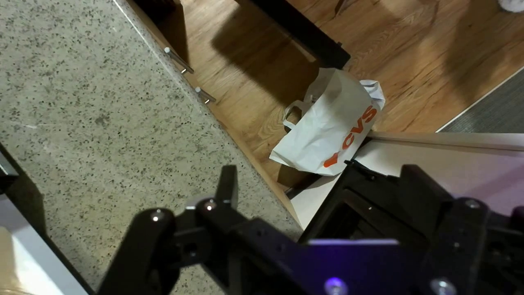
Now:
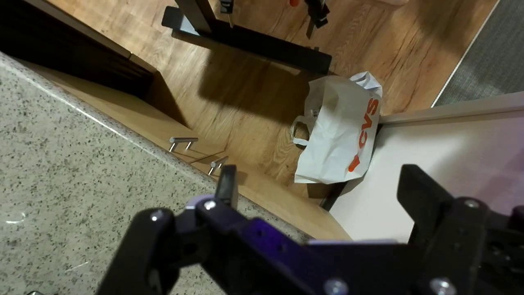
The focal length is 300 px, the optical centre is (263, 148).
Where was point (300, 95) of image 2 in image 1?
[307, 83]
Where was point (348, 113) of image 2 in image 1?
[344, 110]
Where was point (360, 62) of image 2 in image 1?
[374, 74]
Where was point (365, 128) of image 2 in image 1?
[354, 132]
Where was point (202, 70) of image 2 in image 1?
[223, 21]
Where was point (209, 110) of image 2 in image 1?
[215, 62]
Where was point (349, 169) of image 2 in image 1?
[325, 163]
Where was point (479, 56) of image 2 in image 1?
[484, 113]
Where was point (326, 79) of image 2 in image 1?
[337, 70]
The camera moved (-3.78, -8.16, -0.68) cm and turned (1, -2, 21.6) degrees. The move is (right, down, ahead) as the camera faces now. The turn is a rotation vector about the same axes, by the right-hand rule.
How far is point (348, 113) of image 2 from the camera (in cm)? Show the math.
Match in image 1: (344, 110)
Lens distortion: small
With the camera's turn undone = (344, 110) rotated by (-1, 2, -21.6) degrees = (336, 86)
Parallax in y = 86 - 113 = -27 px
Pixels from centre = 86 - 148 = -62 px
Depth = (focal length * move down - pixels from centre * move ahead) / parallax = (300 * (-8.16) - (-62) * (-0.68)) / (-27) = (-2448 - 42.16) / (-27) = -2490.16 / (-27) = 92.2 cm
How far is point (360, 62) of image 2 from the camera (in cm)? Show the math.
Match in image 1: (374, 74)
Lens distortion: small
With the camera's turn undone = (374, 74) rotated by (-1, 2, -21.6) degrees = (351, 41)
Parallax in y = 41 - 62 = -21 px
Pixels from centre = 41 - 148 = -107 px
Depth = (focal length * move down - pixels from centre * move ahead) / parallax = (300 * (-8.16) - (-107) * (-0.68)) / (-21) = (-2448 - 72.76) / (-21) = -2520.76 / (-21) = 120.0 cm
